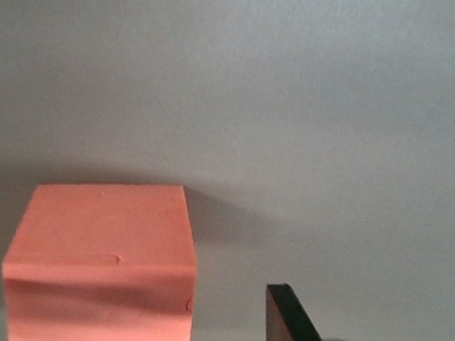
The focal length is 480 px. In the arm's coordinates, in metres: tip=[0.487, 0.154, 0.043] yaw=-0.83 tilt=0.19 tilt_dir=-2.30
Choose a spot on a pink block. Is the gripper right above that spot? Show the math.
Pink block: pixel (100, 264)
Where the gripper would land: (127, 292)
Gap right in the picture ≈ -0.008 m
Gap up in the picture ≈ 0.019 m
Picture right, in the arm's axes = (cos(yaw), sin(yaw)) = (cos(-0.83), sin(-0.83)) = (0.675, -0.738)
Picture up, in the arm's axes = (-sin(yaw), cos(yaw)) = (0.738, 0.675)
Move = gap right × picture right + gap up × picture up = -0.008 × (0.675, -0.738) + 0.019 × (0.738, 0.675) = (0.009, 0.019) m
New position = tip + move = (0.487, 0.154) + (0.009, 0.019) = (0.496, 0.173) m
Distance to move = √(0.009² + 0.019²) = 0.021 m
Lined up (within 0.02 m)? 0.021 ≥ 0.02, so no
